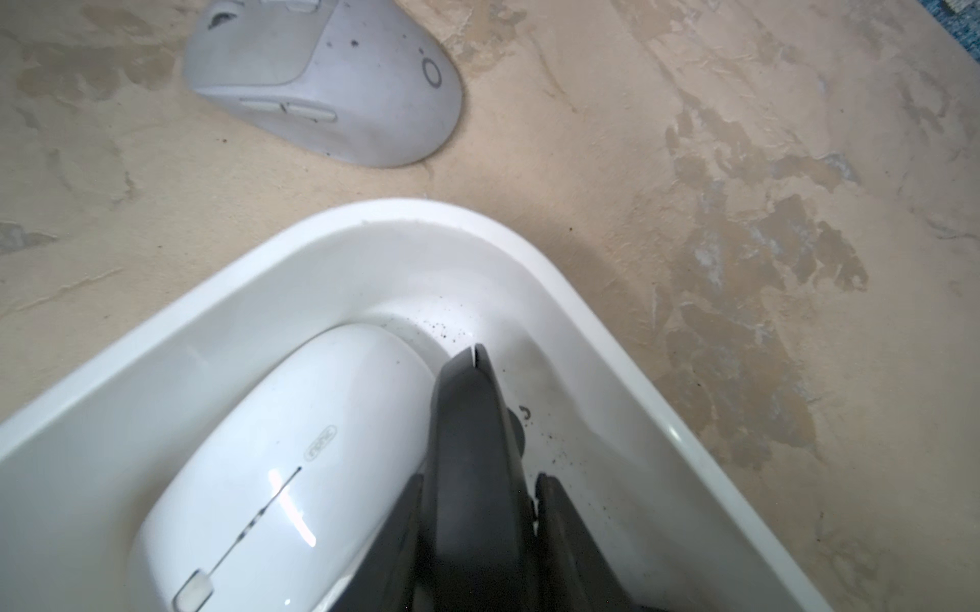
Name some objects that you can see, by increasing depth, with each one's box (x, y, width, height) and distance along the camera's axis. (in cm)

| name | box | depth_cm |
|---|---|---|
| white computer mouse | [127, 324, 307, 288] | 10.0 |
| white computer mouse | [183, 0, 279, 167] | 12.7 |

